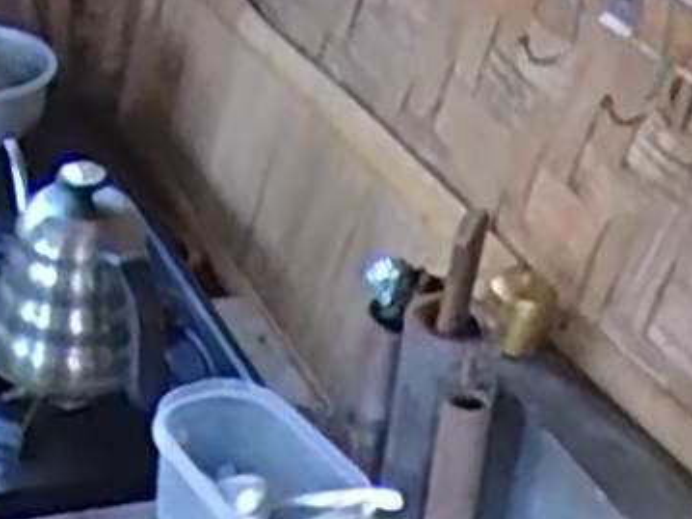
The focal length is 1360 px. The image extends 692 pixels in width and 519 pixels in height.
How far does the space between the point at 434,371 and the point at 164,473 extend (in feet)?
0.633

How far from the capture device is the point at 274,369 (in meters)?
1.262

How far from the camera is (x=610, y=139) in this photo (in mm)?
916

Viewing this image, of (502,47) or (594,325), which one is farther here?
(502,47)

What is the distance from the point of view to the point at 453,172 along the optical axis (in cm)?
106.5

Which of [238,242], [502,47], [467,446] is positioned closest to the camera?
[467,446]

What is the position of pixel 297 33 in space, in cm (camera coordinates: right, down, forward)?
(-4.7, -21.8, 132.0)

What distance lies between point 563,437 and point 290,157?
526 millimetres

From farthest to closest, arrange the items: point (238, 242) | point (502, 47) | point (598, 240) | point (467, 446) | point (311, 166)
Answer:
point (238, 242), point (311, 166), point (502, 47), point (598, 240), point (467, 446)

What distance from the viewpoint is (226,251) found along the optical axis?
1.418 m

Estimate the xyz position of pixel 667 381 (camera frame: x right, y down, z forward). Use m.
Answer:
(0.200, 0.076, 0.866)

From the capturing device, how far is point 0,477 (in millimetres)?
965

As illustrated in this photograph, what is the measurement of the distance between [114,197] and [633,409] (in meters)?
0.398

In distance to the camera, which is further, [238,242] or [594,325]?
[238,242]

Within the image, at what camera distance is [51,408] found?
3.413ft

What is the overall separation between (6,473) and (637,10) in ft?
1.929

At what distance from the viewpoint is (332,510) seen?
833 mm

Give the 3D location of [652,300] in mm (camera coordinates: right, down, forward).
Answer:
(194, 26, 878)

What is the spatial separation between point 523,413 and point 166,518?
238 millimetres

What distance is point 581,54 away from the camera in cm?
92.7

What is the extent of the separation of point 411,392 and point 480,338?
56 millimetres

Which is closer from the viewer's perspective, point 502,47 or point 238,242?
point 502,47

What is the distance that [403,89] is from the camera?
113.0cm
